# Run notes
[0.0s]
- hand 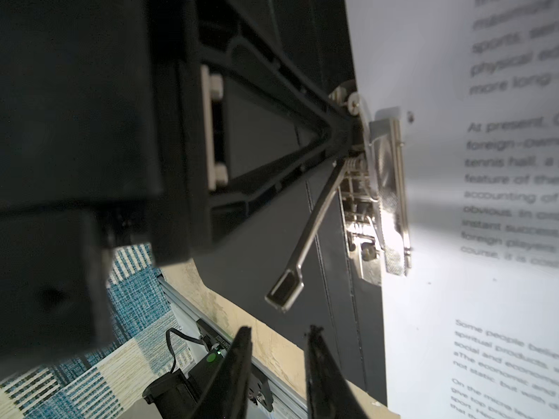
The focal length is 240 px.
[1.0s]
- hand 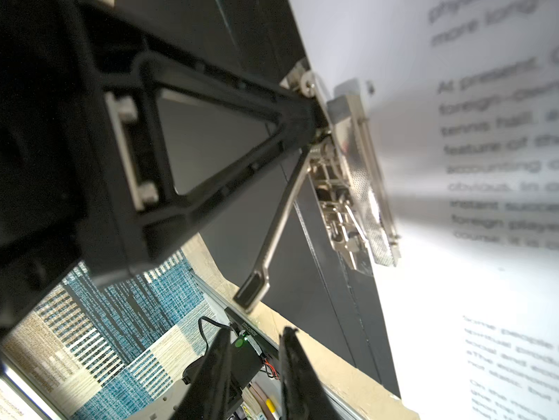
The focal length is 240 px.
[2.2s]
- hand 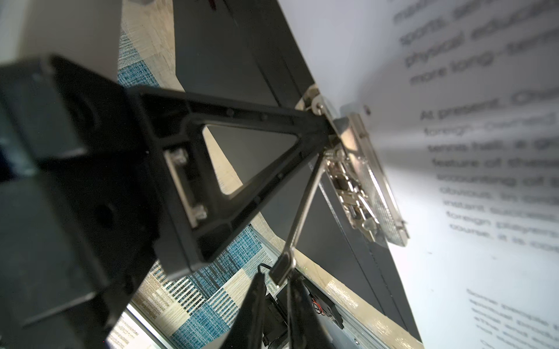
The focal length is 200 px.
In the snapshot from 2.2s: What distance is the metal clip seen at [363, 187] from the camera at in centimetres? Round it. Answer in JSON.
{"answer_cm": 10}
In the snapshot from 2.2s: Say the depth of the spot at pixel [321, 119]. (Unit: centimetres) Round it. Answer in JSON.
{"answer_cm": 10}
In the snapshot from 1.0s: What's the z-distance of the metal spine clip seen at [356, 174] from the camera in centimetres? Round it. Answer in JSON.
{"answer_cm": 10}
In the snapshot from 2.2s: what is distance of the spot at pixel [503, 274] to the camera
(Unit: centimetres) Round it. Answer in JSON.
{"answer_cm": 8}
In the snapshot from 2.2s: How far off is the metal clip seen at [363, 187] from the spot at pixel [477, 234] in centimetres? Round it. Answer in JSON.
{"answer_cm": 5}
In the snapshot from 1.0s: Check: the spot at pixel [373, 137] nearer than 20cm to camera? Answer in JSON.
{"answer": true}
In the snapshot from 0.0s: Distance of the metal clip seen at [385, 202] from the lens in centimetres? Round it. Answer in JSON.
{"answer_cm": 11}
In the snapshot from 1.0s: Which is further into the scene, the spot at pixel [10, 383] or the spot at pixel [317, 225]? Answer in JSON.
{"answer": "spot at pixel [10, 383]"}
